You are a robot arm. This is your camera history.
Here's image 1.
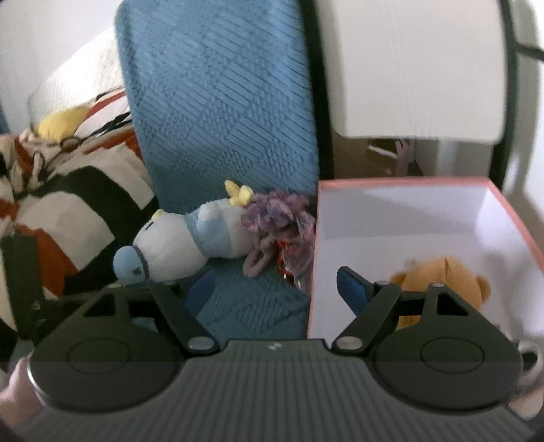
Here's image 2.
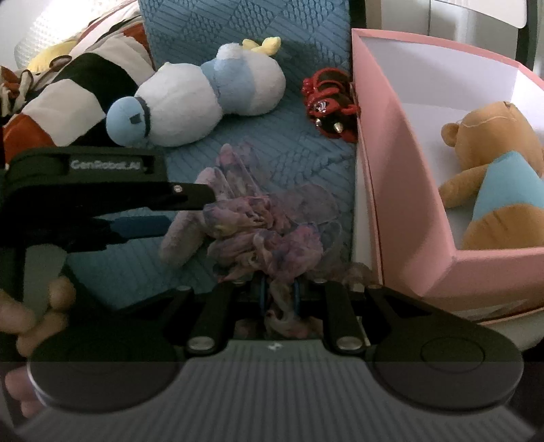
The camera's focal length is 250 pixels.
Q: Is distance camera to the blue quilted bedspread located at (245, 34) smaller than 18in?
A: yep
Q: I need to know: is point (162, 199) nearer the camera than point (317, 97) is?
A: yep
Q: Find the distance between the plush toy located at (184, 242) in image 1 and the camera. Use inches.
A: about 14in
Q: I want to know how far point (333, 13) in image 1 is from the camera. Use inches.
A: about 10in
